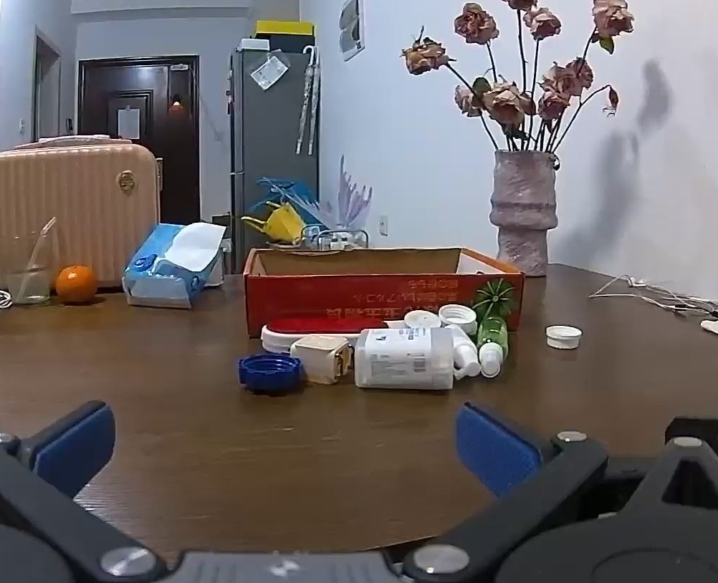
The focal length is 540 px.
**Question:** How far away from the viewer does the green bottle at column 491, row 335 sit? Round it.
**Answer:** 21 in

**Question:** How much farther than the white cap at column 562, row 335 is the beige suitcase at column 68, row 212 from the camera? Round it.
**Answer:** 7 in

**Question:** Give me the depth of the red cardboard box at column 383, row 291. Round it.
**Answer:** 23 in

